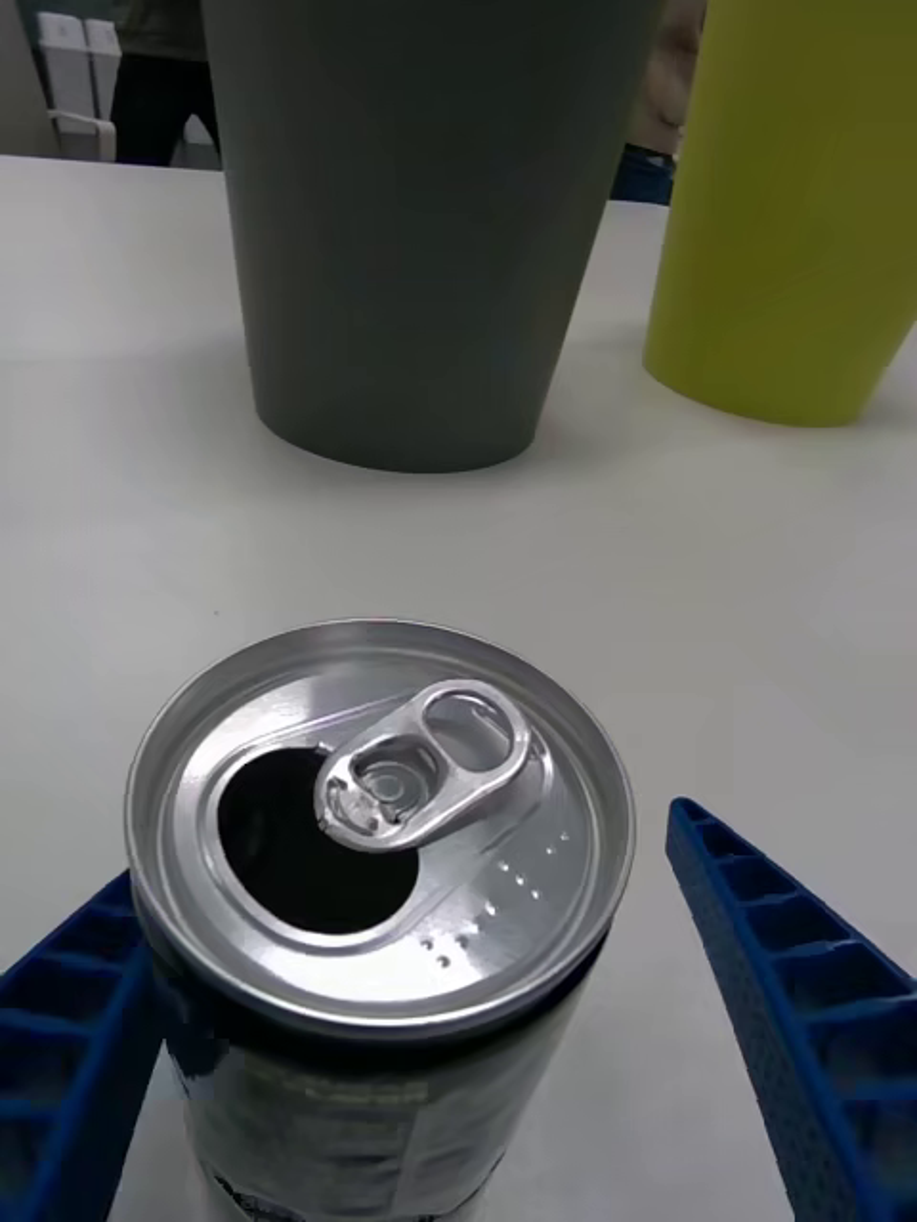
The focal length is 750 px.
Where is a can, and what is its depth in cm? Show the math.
Location: (363, 913)
Endpoints: (142, 920), (610, 920)
Apparent size = 610 − 142 = 468 px
Physical size ≈ 4.5 cm
Distance = focal length × physical size / apparent size = 750 × 4.5 / 468 = 7.2 cm
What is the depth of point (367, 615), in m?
0.27
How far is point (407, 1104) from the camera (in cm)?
7.1
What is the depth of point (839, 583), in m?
0.34
